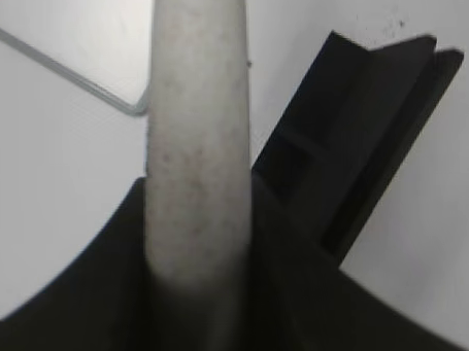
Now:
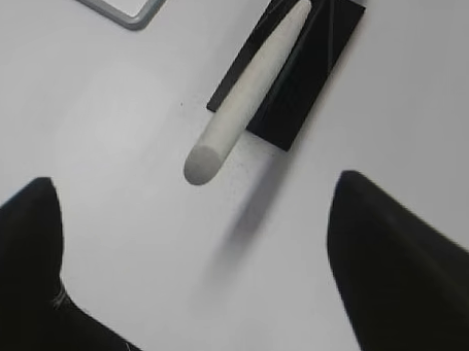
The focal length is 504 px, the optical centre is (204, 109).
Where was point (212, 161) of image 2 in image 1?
out of view
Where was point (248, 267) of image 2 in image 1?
out of view
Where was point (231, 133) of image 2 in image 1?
out of view
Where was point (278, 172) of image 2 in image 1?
hidden
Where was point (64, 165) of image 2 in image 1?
hidden
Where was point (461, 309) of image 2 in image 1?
on the gripper
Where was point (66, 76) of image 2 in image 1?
[62, 180]
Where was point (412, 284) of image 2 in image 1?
on the gripper
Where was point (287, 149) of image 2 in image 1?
hidden
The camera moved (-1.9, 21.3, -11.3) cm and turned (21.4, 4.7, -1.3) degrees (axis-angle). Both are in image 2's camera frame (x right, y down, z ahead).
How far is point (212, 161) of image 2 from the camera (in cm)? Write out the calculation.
In image 1: out of view, so can't triangulate
Depth by eye ≈ 27.2 cm
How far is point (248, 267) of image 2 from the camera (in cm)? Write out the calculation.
In image 1: out of view, so can't triangulate
Depth by eye ≈ 38.8 cm
